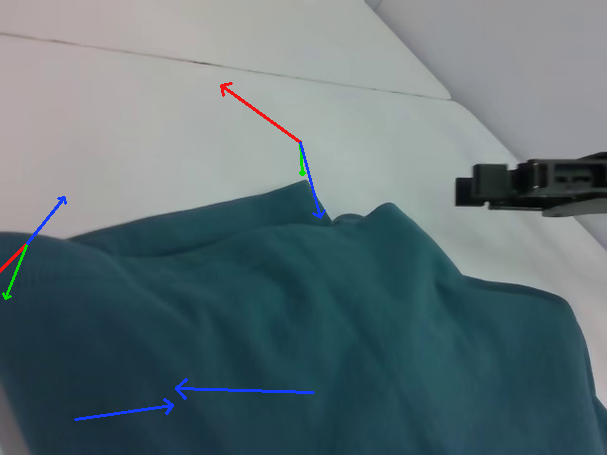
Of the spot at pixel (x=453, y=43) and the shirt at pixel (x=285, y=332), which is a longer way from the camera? the spot at pixel (x=453, y=43)
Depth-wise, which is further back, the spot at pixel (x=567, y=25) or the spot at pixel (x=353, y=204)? the spot at pixel (x=567, y=25)
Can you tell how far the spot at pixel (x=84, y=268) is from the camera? 195 mm
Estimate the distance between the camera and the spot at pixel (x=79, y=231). 250 mm
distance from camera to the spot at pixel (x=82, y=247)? 206 mm
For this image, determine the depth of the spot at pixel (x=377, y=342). 252 mm
